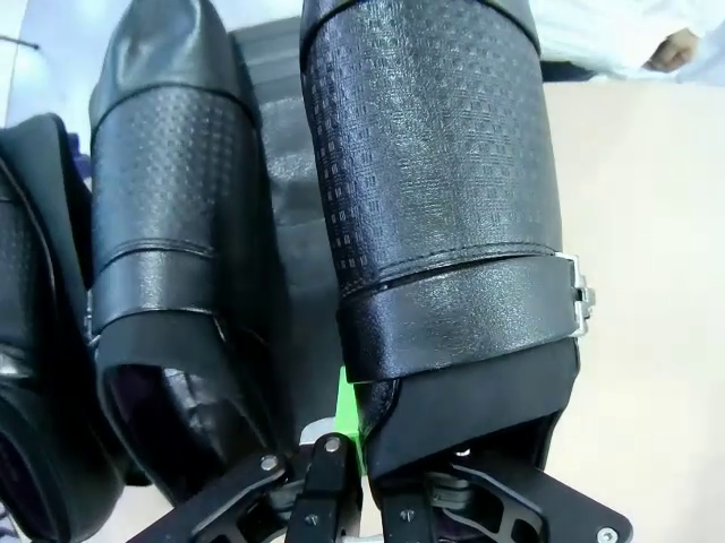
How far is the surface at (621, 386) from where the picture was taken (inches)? 12.1 in
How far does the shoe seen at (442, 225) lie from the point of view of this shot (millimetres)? 84 mm
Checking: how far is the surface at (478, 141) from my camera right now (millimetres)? 83 mm
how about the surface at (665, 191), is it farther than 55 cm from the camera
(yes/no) no
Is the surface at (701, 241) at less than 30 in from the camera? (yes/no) yes
